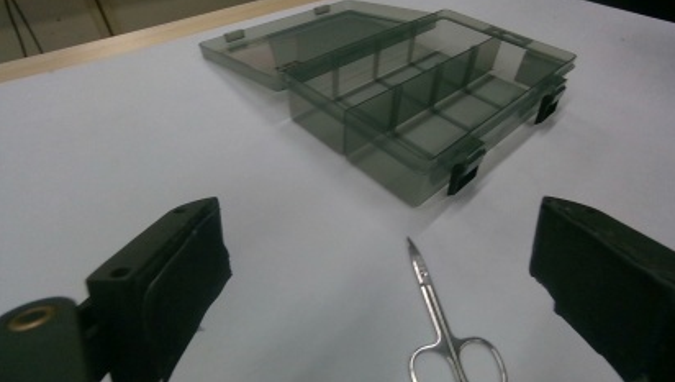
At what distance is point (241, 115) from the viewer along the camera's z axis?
0.279 metres

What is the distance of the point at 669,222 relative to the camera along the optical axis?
0.710 ft

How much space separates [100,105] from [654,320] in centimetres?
34.2

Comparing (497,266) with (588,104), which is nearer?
(497,266)

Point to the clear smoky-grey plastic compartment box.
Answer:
(436, 110)

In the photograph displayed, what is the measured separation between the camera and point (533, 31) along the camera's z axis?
40.8cm

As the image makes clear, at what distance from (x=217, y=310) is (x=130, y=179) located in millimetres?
116

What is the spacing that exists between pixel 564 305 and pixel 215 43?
366 mm

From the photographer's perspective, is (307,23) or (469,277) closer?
(469,277)

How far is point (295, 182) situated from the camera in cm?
23.0

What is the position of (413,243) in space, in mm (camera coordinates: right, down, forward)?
(43, 30, 200)

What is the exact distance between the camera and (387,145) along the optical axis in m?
0.202

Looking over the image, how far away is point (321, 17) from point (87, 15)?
3.950 feet

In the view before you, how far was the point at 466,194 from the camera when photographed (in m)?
0.227

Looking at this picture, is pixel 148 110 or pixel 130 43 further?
pixel 130 43

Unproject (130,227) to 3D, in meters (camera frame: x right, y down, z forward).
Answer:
(-0.119, 0.021, 0.203)

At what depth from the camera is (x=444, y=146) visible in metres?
0.259

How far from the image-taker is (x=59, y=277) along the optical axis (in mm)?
179

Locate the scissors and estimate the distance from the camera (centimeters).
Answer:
[443,331], 16.6 centimeters
